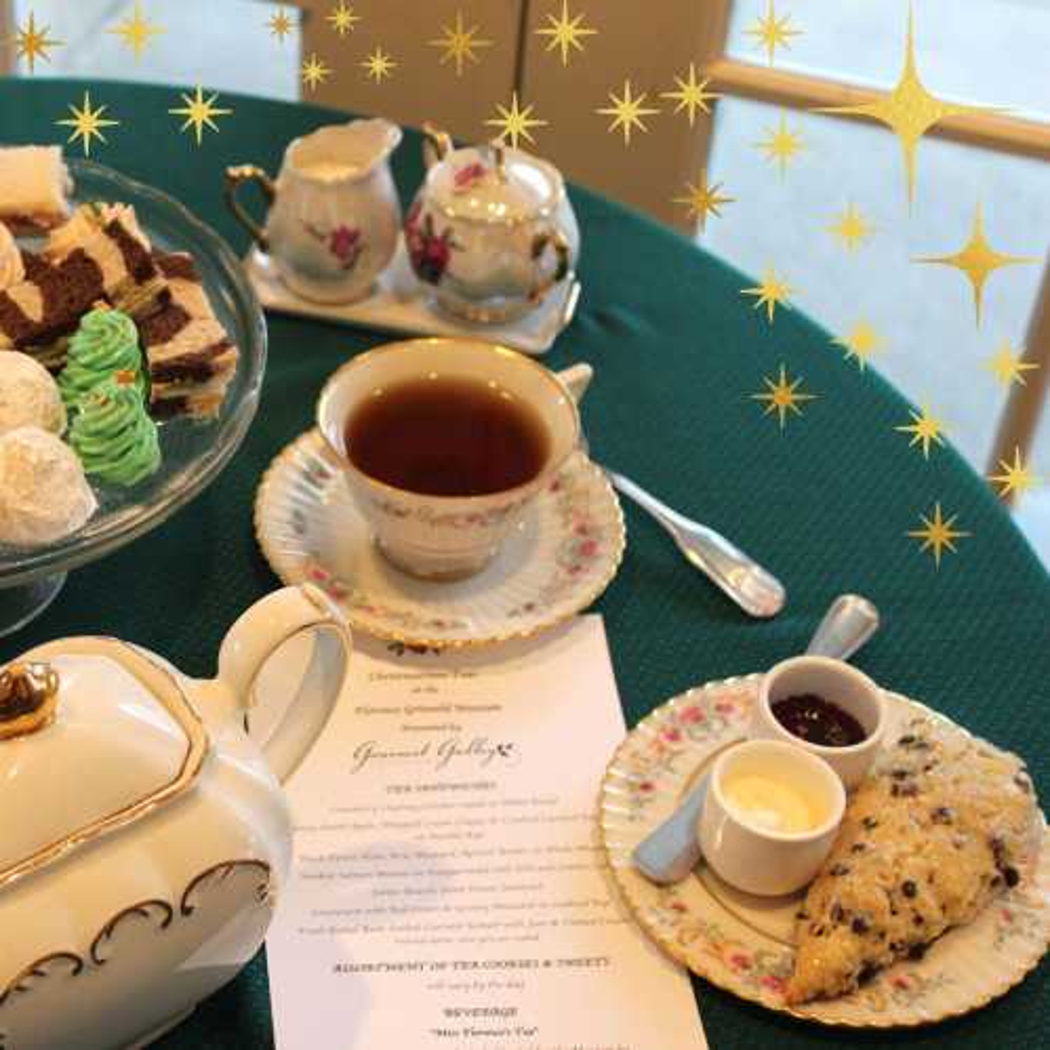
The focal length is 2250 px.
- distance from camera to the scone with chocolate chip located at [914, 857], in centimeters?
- About 74cm
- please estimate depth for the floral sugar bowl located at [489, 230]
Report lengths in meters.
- About 0.96m
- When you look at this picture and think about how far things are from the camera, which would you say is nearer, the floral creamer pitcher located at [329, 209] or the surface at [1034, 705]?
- The surface at [1034, 705]
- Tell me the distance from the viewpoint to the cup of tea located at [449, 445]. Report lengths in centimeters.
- About 88cm
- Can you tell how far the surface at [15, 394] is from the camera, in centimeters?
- About 80cm
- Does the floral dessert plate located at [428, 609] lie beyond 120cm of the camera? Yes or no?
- No
